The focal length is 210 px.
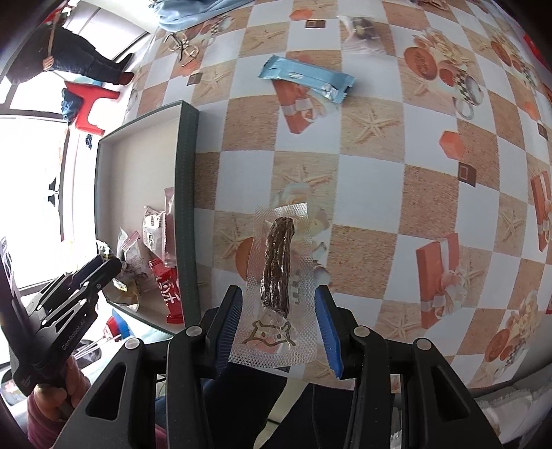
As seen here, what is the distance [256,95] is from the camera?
0.198 meters

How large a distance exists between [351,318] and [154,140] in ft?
1.010

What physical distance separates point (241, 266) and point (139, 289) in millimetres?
170

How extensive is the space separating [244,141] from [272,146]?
0.033m

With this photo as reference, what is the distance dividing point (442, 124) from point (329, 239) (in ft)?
0.564

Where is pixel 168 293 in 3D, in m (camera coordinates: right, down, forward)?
(-0.135, 0.077, 0.233)

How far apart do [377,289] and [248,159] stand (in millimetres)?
184

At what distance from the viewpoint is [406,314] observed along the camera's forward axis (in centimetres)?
17.3

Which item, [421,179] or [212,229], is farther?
[212,229]

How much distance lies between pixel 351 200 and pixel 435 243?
0.315 feet

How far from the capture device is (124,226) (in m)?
0.276

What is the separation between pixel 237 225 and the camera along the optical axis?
0.220 m

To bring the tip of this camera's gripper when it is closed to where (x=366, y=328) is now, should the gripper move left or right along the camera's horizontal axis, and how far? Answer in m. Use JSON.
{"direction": "right", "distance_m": 0.035}

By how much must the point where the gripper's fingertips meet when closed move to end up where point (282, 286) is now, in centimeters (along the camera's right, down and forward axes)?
(0.3, -0.1, 0.4)

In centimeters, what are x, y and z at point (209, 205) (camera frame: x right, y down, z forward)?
(-7.5, -2.9, 22.8)

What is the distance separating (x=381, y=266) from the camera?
179 mm

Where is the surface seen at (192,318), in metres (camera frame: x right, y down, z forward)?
(-0.103, 0.107, 0.229)

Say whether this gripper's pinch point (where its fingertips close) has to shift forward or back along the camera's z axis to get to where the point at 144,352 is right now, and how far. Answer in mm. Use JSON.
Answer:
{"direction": "back", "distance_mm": 70}

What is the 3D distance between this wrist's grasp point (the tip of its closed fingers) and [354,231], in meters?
0.097

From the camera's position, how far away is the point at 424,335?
16.7cm

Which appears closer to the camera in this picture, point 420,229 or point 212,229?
point 420,229

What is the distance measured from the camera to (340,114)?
0.574 ft

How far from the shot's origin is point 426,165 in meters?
0.154

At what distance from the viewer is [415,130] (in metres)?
0.152
